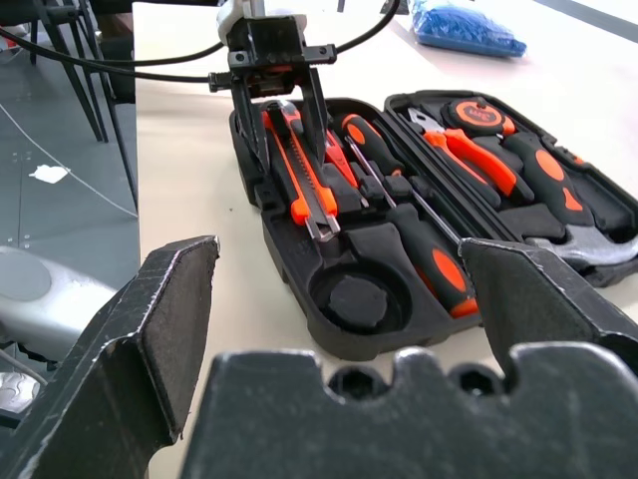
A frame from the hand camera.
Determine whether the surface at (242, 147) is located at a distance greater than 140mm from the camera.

yes

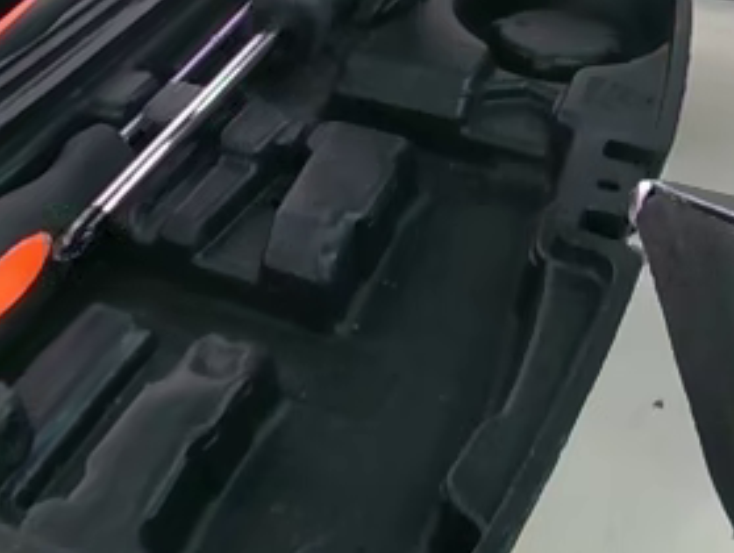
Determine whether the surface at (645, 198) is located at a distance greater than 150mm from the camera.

no

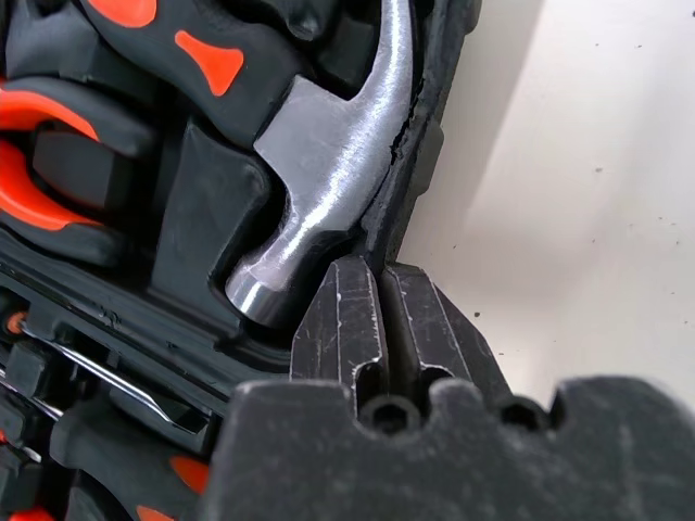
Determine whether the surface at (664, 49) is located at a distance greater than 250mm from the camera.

no

